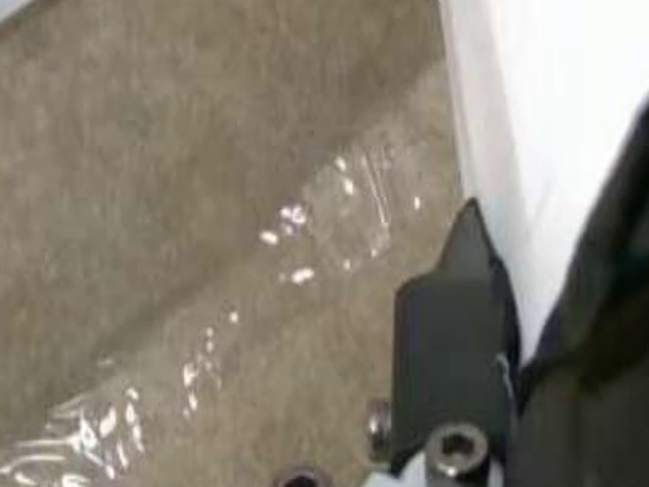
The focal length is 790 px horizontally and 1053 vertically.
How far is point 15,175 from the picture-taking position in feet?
1.439

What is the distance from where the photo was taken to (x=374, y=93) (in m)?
0.469

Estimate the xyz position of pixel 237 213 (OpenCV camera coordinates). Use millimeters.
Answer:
(-45, -12, 445)

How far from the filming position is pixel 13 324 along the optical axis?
41.7 cm

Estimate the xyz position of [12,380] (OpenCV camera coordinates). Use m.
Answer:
(-0.151, 0.051, 0.409)

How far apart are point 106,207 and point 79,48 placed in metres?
0.073

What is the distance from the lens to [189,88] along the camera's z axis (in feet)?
1.514

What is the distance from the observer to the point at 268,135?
1.507 feet

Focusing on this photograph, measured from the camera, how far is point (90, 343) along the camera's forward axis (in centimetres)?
41.7

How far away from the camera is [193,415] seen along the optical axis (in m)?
0.413

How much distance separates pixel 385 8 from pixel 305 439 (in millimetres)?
204

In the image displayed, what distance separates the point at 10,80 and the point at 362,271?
20.6 cm

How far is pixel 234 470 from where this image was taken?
0.407 metres

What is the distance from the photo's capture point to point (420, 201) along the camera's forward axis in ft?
1.474

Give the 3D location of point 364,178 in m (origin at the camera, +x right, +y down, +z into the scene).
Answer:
(0.025, -0.028, 0.452)

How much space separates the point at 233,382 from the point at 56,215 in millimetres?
114

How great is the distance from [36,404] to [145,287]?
6.7 centimetres
